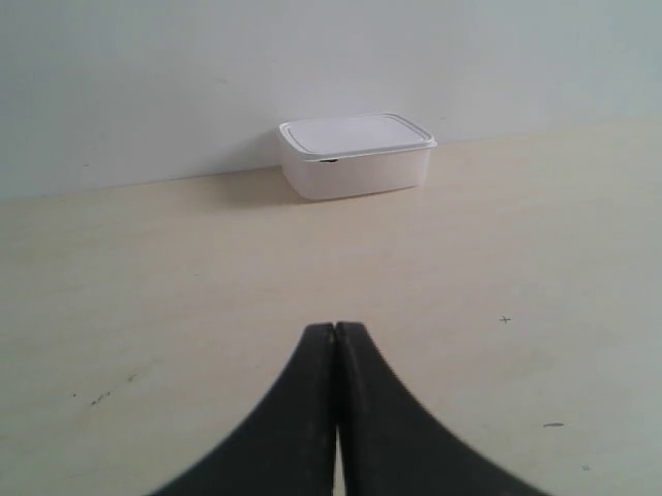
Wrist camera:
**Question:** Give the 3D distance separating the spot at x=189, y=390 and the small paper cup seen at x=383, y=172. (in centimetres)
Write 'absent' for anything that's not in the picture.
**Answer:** absent

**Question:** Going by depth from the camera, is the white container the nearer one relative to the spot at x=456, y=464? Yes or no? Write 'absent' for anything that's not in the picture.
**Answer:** no

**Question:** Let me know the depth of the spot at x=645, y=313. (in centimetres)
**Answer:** 44.0 centimetres

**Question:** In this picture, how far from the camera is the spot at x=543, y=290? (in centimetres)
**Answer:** 46.7 centimetres

